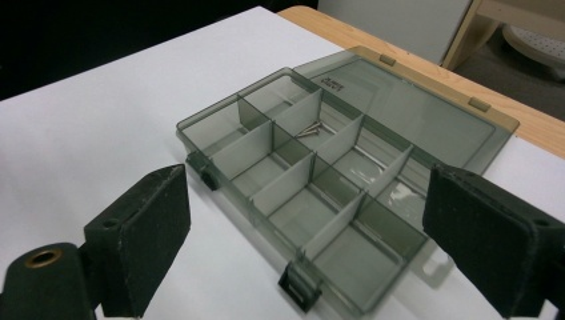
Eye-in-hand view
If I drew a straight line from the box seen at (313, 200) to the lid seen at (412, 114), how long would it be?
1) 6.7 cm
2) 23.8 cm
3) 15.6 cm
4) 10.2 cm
3

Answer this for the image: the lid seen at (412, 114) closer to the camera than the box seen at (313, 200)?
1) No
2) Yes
1

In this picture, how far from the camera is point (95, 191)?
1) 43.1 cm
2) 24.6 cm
2

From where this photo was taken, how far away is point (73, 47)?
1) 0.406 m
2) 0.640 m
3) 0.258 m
2

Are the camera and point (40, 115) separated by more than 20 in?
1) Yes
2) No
2

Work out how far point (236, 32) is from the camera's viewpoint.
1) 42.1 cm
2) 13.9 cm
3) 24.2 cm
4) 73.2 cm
1

